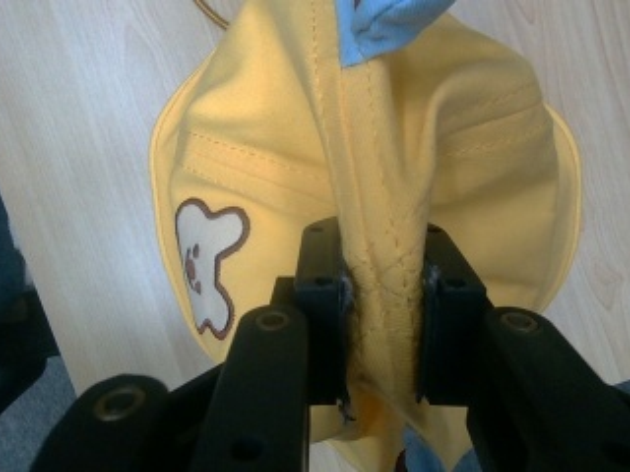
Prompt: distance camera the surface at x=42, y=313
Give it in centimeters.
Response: 47.8

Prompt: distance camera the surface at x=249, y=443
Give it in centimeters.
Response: 5.0

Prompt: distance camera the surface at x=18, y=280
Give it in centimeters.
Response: 39.8

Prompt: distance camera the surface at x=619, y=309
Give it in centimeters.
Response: 33.3

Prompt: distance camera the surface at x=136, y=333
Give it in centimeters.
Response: 32.6

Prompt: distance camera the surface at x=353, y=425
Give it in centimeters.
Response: 9.2

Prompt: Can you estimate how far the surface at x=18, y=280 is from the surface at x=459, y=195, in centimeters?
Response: 42.4

